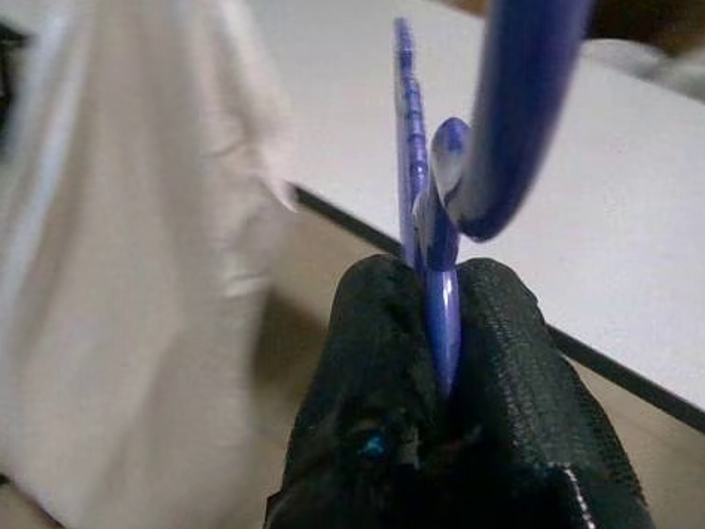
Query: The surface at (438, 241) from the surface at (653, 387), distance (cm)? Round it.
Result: Looks like 29 cm.
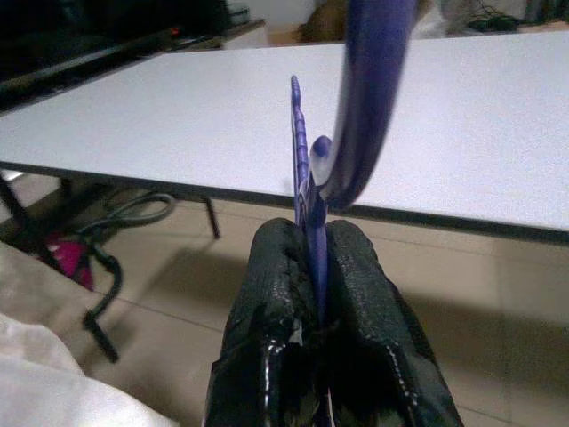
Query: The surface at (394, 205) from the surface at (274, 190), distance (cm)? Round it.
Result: Looks like 11 cm.
